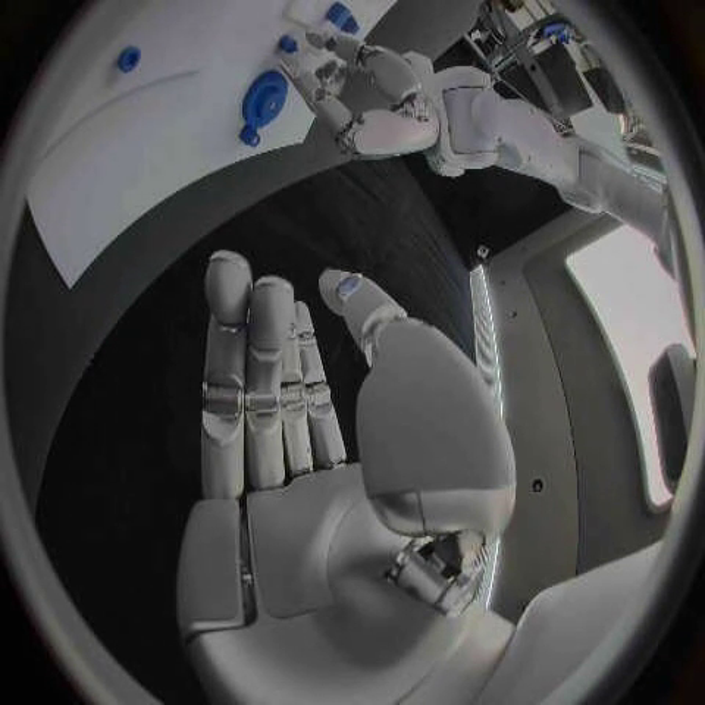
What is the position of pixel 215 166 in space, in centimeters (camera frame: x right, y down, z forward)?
(-15.9, -18.1, 16.8)

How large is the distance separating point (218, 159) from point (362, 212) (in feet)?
3.719

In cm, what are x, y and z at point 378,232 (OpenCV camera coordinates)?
(21.0, -62.7, 119.9)

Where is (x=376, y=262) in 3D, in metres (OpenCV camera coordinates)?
(0.181, -0.427, 1.117)

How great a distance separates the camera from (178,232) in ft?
0.637

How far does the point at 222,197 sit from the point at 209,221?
0.037 m

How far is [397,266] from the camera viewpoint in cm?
125.6

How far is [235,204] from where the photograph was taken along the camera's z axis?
28.3 cm

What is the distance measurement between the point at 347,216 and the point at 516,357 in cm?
188.7

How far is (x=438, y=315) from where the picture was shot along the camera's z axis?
1511 millimetres

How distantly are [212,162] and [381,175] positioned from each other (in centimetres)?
172.4

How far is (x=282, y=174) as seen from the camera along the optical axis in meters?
0.350

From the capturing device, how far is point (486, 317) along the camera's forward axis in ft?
6.884

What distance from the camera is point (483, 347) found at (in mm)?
1946

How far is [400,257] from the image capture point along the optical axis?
1304 mm

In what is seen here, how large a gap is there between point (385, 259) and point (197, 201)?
1.128m

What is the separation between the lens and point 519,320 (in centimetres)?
168.3

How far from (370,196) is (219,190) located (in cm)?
130.1
